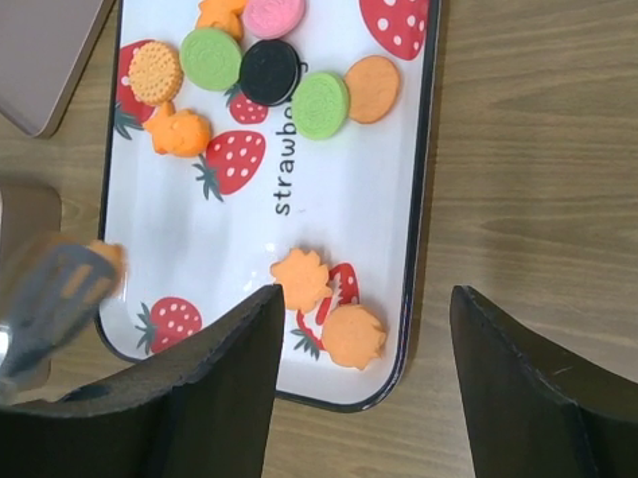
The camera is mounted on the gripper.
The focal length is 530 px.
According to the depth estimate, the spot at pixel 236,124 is 39 centimeters from the camera.
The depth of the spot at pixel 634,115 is 27 centimeters.
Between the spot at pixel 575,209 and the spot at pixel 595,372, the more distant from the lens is the spot at pixel 575,209.
